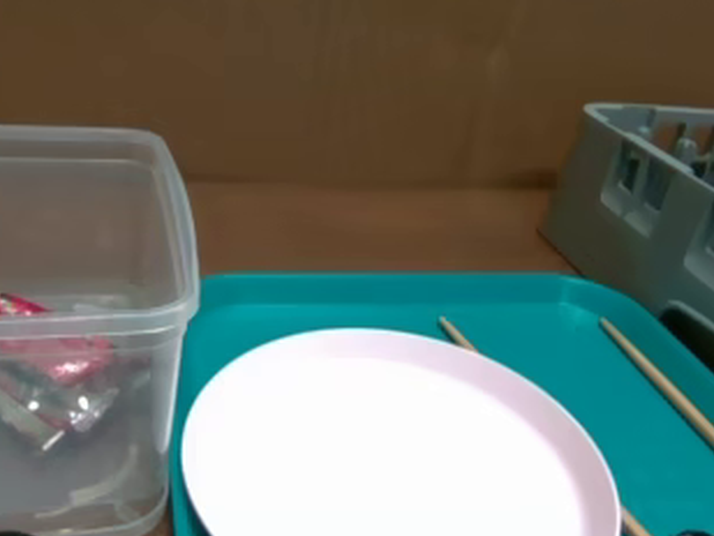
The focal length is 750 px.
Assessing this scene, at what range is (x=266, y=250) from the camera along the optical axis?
0.52 metres

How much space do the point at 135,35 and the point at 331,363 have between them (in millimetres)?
311

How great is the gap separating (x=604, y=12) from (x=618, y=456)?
40.2cm

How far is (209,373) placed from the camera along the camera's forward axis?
15.23 inches

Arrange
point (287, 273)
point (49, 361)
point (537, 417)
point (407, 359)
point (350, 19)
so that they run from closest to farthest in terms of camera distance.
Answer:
point (49, 361), point (537, 417), point (407, 359), point (287, 273), point (350, 19)

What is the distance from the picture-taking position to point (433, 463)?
0.34 meters

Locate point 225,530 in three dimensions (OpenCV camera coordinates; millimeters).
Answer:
(-50, 100, 280)

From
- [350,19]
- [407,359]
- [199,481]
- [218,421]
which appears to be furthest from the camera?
[350,19]

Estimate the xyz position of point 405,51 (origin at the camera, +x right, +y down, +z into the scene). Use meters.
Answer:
(0.037, -0.171, 0.605)

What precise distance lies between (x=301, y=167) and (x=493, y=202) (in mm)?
168

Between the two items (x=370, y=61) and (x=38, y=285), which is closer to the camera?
(x=38, y=285)

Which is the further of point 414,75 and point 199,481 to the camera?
point 414,75

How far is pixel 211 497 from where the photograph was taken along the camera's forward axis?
290mm

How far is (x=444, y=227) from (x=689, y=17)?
281mm

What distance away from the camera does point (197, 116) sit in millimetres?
588

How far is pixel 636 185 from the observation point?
51.2cm

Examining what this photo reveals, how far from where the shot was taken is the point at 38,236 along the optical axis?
0.40 meters

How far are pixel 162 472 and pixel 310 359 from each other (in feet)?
0.40

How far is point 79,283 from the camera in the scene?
16.41 inches

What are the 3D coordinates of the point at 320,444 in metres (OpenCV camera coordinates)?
(-0.018, 0.081, 0.342)

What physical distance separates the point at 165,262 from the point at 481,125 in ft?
1.33

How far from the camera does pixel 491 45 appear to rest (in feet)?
2.04

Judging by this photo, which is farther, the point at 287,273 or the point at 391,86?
the point at 391,86
